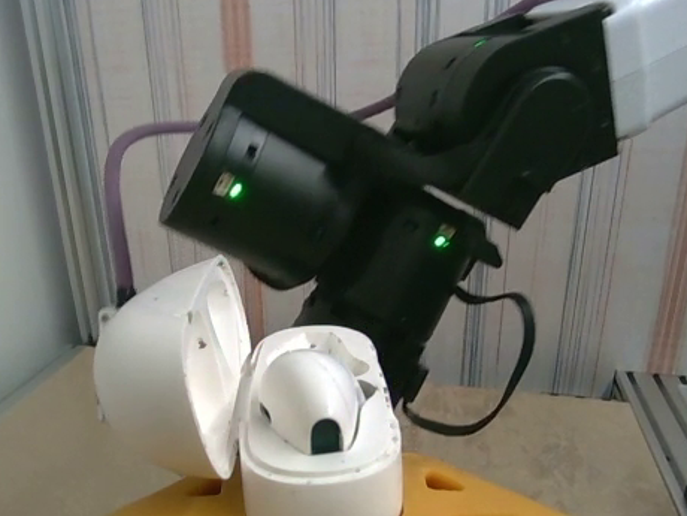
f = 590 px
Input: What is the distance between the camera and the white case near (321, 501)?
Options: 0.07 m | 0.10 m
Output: 0.07 m
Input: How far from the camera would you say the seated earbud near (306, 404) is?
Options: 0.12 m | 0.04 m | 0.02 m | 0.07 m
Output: 0.07 m
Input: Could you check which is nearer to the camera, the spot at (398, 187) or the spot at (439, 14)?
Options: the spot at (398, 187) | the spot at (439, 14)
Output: the spot at (398, 187)
